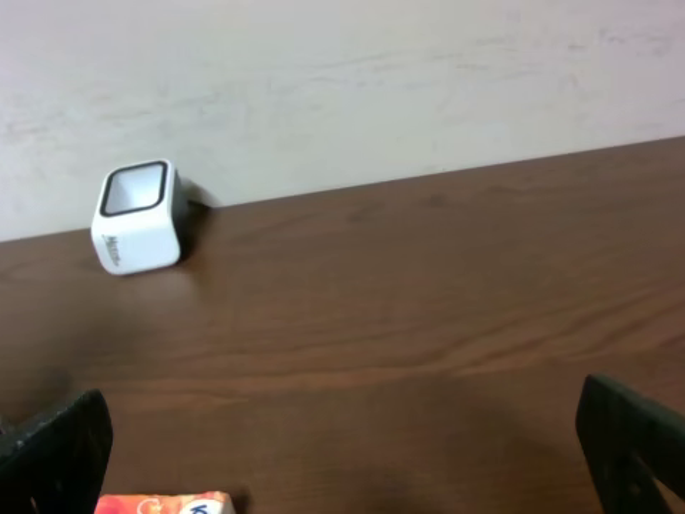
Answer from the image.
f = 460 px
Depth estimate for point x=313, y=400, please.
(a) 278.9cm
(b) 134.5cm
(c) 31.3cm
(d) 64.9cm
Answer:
c
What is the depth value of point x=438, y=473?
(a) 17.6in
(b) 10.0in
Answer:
b
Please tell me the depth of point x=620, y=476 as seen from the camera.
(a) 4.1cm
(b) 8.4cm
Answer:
b
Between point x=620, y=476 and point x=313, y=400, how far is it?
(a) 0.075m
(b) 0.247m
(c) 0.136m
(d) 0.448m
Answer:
b
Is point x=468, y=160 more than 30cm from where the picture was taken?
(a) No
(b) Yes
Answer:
b
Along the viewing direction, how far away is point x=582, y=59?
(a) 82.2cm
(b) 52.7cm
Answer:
b
